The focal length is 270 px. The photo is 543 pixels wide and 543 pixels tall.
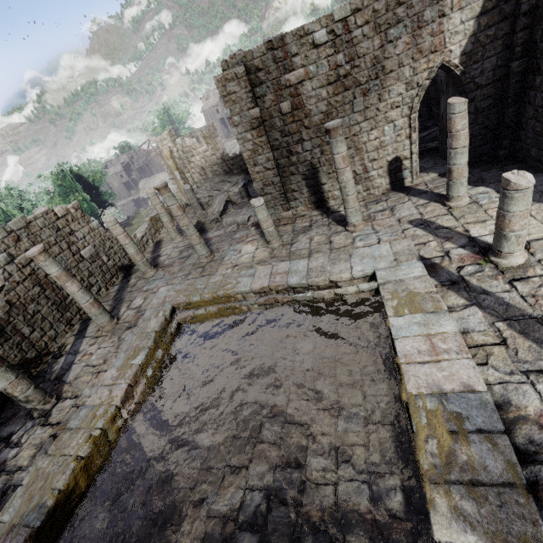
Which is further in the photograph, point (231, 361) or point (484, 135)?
point (484, 135)

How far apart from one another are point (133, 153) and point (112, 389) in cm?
8566

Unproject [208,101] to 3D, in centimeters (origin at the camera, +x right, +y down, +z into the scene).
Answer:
(-1497, -4030, 6431)

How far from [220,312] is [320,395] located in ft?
16.4

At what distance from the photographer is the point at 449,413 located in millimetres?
4477

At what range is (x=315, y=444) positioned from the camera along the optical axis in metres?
5.38

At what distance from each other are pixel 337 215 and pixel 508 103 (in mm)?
6978

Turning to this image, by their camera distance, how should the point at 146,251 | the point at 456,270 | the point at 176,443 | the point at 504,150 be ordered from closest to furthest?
the point at 176,443 < the point at 456,270 < the point at 504,150 < the point at 146,251

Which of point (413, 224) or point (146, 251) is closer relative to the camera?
point (413, 224)

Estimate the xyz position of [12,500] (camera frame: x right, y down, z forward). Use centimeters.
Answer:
(-588, 519, 616)

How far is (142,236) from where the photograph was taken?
17656 mm

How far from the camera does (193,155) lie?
22.5 m

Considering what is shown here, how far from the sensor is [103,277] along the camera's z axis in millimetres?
14359

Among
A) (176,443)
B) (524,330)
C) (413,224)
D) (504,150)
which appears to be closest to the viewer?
(524,330)

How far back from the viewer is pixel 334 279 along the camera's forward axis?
8.45 m

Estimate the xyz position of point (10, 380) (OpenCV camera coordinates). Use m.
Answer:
(-7.60, 3.18, 7.91)

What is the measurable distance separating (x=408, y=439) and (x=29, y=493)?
325 inches

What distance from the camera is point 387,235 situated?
31.6 feet

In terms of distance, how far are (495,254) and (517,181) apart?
194cm

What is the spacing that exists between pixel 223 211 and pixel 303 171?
771cm

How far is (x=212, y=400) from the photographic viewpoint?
23.3 ft

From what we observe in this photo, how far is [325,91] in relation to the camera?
10.6 m

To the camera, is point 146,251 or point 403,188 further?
point 146,251
